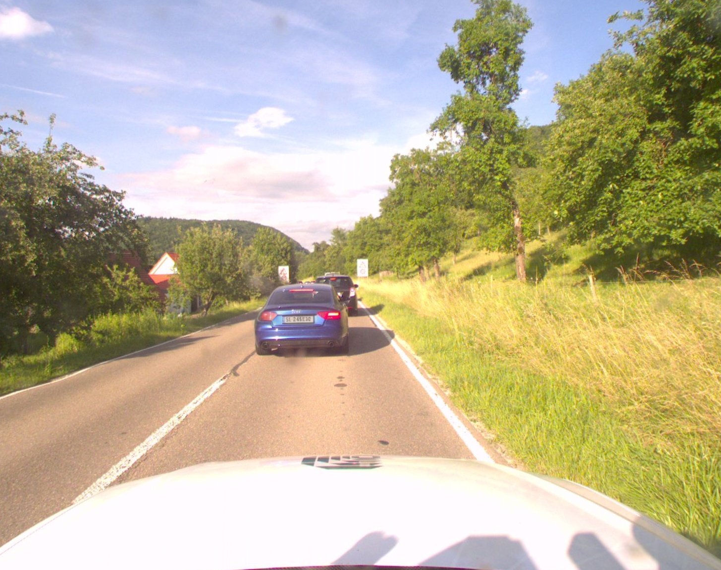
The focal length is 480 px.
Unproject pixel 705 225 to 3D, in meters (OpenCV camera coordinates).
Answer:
(6.61, -1.15, 9.65)

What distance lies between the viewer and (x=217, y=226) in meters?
33.7

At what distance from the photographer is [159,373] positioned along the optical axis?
25.4ft

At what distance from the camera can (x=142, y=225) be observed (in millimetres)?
14286

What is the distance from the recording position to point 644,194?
1102cm

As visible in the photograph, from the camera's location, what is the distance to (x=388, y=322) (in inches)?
592

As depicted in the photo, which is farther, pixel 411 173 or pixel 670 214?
pixel 411 173

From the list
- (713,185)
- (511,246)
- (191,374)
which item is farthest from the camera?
(511,246)

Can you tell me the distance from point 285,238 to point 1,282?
173 feet

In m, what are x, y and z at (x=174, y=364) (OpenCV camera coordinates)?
(-3.40, 1.43, 8.61)

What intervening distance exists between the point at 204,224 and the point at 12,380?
27507 mm

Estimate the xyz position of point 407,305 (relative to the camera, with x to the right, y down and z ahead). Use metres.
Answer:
(1.80, 0.78, 19.57)

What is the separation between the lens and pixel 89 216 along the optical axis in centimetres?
1487

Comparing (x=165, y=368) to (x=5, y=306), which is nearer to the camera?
(x=165, y=368)

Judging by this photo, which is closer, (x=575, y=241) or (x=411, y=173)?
(x=575, y=241)

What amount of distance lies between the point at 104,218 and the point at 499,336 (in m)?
12.1

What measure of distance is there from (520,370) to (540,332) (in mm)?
1392

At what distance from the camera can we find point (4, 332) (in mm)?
11540

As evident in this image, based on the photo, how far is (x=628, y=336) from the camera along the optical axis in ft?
19.5

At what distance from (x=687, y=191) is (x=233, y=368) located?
31.6 feet

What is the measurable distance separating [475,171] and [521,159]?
1579 mm

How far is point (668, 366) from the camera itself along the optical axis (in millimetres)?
4409

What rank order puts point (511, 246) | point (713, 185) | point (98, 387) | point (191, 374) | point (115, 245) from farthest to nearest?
1. point (511, 246)
2. point (115, 245)
3. point (713, 185)
4. point (191, 374)
5. point (98, 387)
